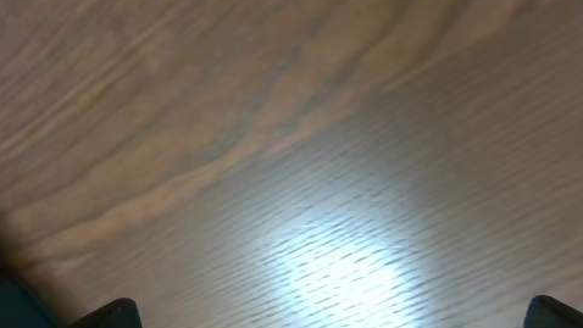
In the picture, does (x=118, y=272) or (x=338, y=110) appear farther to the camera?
(x=118, y=272)

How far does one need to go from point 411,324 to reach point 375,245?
0.200 ft

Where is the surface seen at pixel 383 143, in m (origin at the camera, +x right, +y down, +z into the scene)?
(0.049, -0.011, 0.206)

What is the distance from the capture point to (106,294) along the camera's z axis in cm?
28.2

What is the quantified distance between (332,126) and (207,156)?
0.242ft

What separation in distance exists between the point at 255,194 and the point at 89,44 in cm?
12.0

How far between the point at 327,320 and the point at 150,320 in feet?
0.41

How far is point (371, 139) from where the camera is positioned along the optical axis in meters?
0.21

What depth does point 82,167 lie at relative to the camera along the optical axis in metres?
0.25

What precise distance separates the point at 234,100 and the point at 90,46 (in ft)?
0.27

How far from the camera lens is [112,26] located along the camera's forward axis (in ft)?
0.72

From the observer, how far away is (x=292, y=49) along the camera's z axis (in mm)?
201

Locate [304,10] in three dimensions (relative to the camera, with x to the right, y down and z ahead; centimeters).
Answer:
(0.7, -7.4, 19.4)

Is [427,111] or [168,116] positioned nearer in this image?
[427,111]

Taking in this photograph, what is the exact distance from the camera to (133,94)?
0.23 metres

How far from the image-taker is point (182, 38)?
8.34 inches

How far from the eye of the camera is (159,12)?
0.691 feet

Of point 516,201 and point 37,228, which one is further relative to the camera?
point 37,228

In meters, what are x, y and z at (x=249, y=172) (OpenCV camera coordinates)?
(-0.023, 0.005, 0.228)

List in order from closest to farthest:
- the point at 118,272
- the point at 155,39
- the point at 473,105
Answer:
the point at 473,105
the point at 155,39
the point at 118,272

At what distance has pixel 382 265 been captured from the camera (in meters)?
0.23

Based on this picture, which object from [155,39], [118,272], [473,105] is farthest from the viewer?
[118,272]

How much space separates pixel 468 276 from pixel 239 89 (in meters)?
0.17
